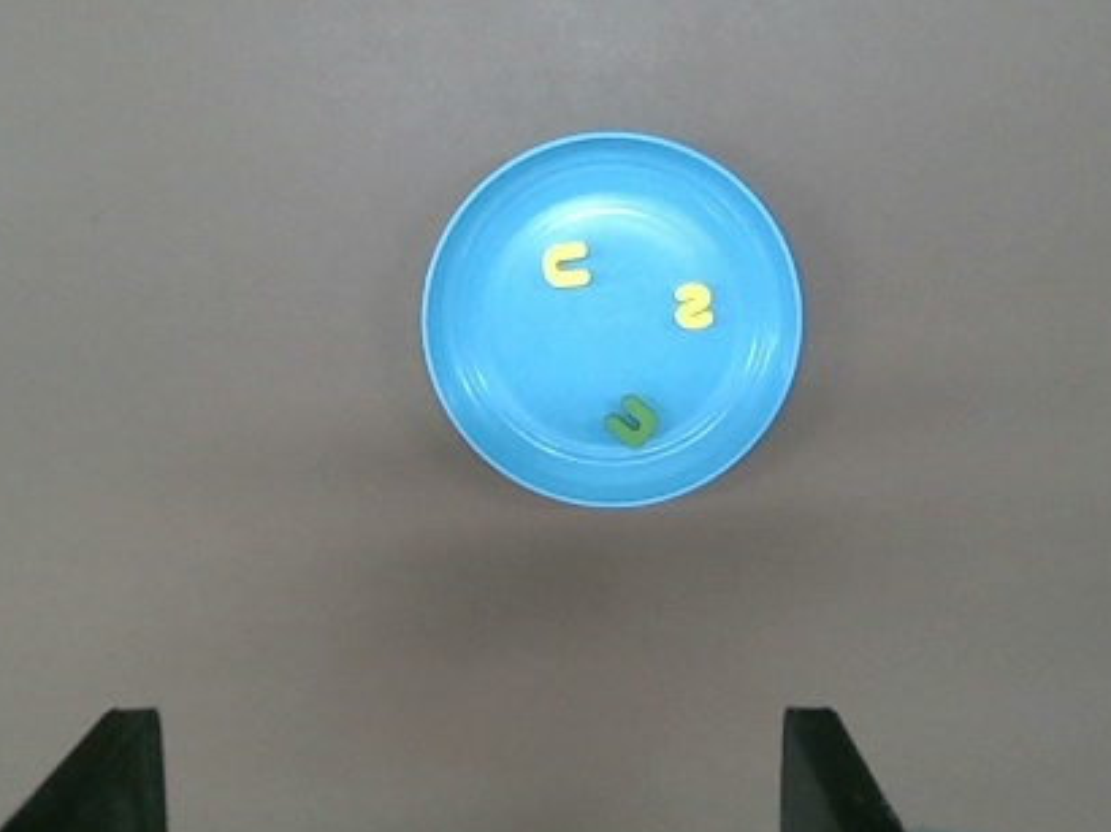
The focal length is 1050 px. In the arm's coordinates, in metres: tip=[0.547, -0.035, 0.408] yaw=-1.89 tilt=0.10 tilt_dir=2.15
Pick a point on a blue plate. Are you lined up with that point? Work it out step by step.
Blue plate: at (616, 321)
Spot straight below the gripper: (571, 323)
Offset right in the picture ≈ 0.024 m
Offset up in the picture ≈ 0.001 m
Picture right, in the arm's axes = (cos(yaw), sin(yaw)) = (cos(-1.89), sin(-1.89)) = (-0.314, -0.949)
Picture up, in the arm's axes = (-sin(yaw), cos(yaw)) = (0.949, -0.314)
Move = offset right × picture right + offset up × picture up = 0.024 × (-0.314, -0.949) + 0.001 × (0.949, -0.314) = (-0.007, -0.023) m
Goal = tip + move = (0.547, -0.035) + (-0.007, -0.023) = (0.540, -0.058) m
Distance to move = √((-0.007)² + (-0.023)²) = 0.024 m
Lined up (within 0.02 m)? 0.024 ≥ 0.02, so no
